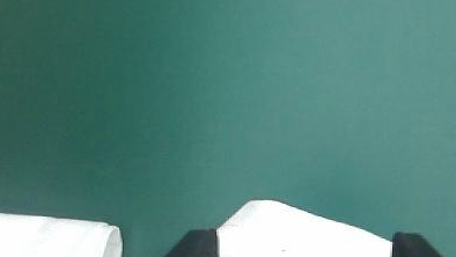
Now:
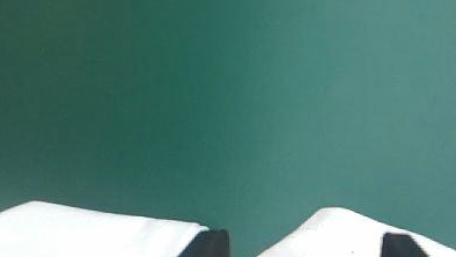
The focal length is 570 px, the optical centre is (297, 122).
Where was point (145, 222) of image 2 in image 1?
[42, 222]
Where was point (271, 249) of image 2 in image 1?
hidden
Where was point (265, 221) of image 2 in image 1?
[185, 218]
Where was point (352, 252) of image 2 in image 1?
[282, 253]
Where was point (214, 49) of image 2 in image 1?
[124, 20]
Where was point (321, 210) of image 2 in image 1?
[248, 203]
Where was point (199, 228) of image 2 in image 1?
[107, 228]
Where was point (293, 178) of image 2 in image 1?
[217, 169]
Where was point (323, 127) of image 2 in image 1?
[251, 110]
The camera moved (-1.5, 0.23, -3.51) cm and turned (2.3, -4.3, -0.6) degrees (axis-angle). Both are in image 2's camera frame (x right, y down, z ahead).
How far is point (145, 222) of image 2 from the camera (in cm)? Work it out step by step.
In image 1: (42, 222)
Lens distortion: small
With the camera's turn undone = (42, 222) rotated by (-2.3, 4.3, 0.6) degrees = (89, 240)
Disparity in x = 89 - 145 = -56 px
Pixels from centre = 89 - 297 = -208 px
Depth = (focal length · move right - pixels from centre · move ahead) / disparity = (570 · (-1.5) - (-208) · (-3.51)) / (-56) = (-855 - 730.08) / (-56) = -1585.08 / (-56) = 28.3 cm
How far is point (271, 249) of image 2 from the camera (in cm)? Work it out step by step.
In image 1: hidden, so can't triangulate
Depth by eye ≈ 28.2 cm
